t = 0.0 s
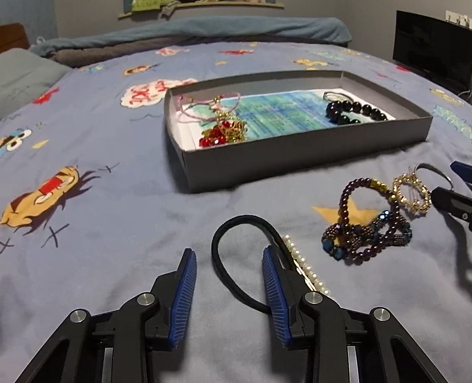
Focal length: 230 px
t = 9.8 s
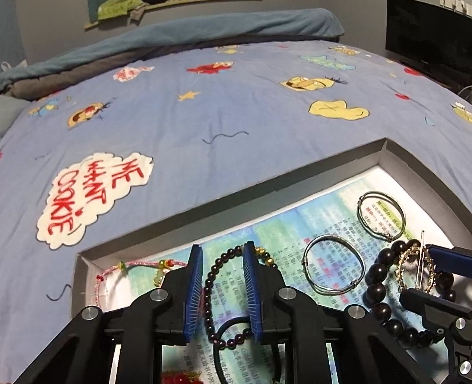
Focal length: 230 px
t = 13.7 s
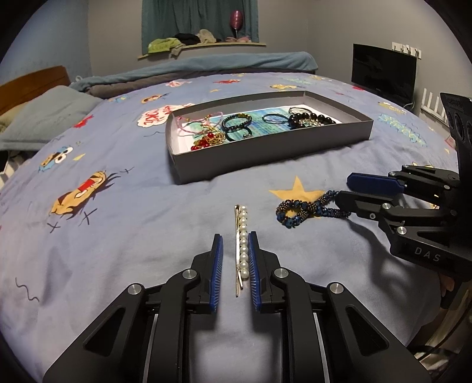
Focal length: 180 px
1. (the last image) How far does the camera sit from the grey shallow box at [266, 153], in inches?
I'd say 7.1 inches.
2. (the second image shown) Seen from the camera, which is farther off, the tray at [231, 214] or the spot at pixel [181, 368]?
The tray at [231, 214] lies farther out.
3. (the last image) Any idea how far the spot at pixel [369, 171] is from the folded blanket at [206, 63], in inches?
About 46.8 inches apart.
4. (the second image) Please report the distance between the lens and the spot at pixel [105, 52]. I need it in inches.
The spot at pixel [105, 52] sits about 27.6 inches away.
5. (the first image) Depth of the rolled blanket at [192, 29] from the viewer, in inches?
About 37.0 inches from the camera.
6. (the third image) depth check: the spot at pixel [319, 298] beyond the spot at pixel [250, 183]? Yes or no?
no
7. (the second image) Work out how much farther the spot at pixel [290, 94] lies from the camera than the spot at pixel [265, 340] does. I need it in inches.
Close to 12.0 inches.
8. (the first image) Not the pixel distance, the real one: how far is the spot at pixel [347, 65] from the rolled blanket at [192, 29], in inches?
Roughly 30.8 inches.
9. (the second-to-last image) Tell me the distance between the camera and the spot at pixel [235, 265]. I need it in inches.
Roughly 6.1 inches from the viewpoint.
